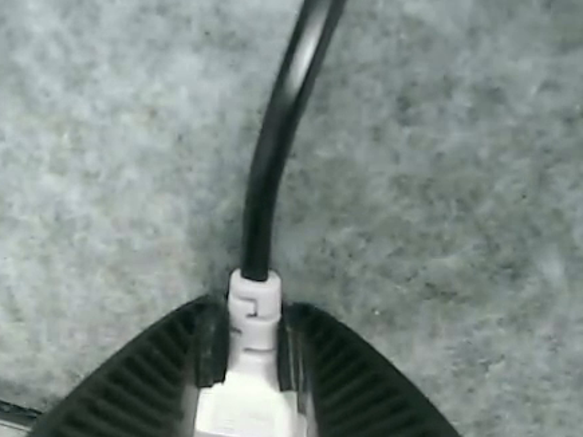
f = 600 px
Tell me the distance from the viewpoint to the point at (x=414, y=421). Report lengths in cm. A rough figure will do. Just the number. 9
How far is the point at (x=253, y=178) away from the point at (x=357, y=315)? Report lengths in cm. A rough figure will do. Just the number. 4
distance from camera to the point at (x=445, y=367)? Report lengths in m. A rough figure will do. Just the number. 0.13
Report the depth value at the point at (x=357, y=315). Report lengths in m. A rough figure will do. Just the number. 0.12
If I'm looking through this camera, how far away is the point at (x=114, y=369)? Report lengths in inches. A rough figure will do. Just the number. 4
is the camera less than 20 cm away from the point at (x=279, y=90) Yes.
